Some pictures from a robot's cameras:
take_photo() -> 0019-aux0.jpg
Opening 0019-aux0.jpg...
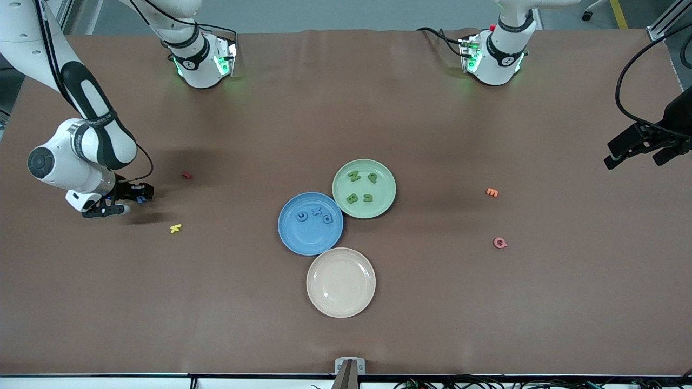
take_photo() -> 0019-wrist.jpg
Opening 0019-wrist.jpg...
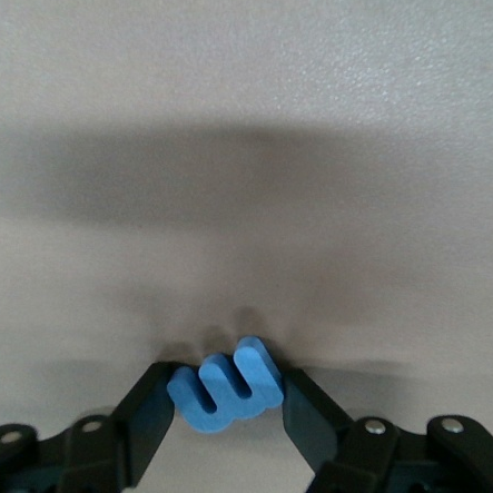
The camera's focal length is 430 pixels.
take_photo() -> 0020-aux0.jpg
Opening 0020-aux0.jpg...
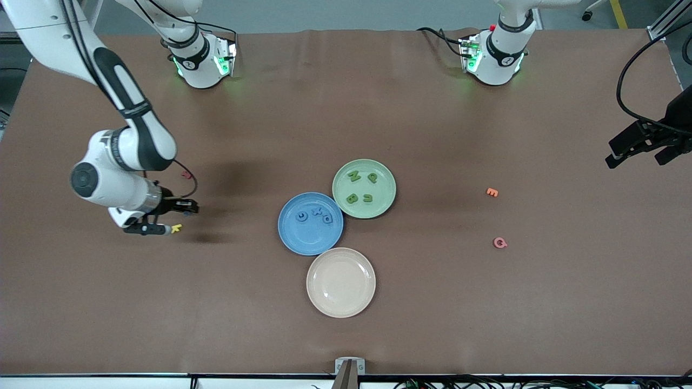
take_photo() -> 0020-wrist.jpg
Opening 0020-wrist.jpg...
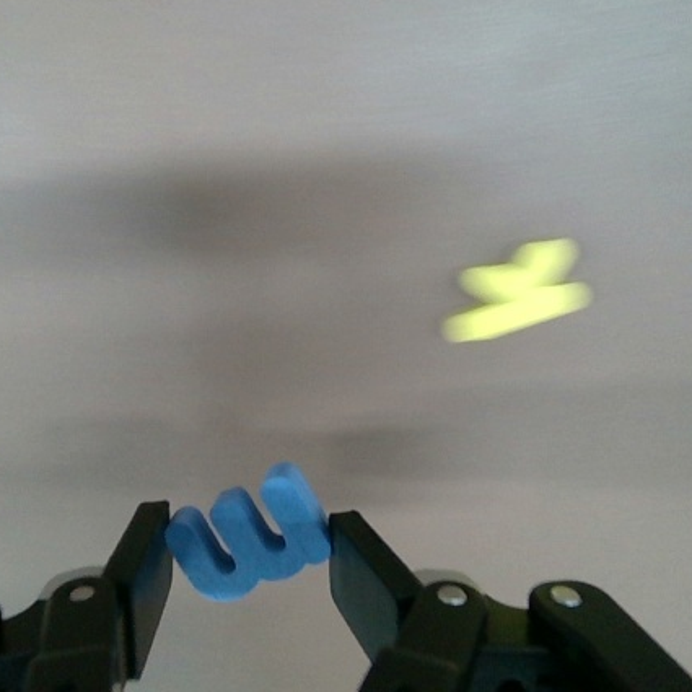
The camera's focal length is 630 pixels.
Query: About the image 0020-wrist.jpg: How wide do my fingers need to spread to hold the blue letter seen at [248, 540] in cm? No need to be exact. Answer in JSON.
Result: {"result_cm": 2}
